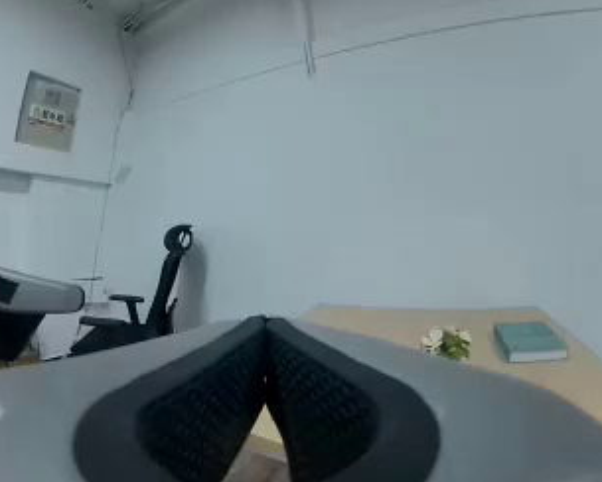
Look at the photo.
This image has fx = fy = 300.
| potted plant pixel | 443,346 |
